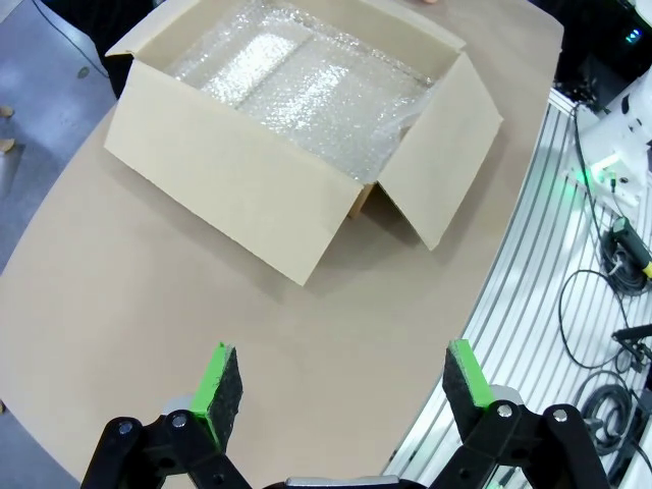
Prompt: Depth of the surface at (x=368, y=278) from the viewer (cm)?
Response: 44.2 centimeters

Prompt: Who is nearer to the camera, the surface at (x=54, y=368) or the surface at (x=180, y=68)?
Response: the surface at (x=54, y=368)

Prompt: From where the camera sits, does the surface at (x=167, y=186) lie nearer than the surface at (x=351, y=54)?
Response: yes

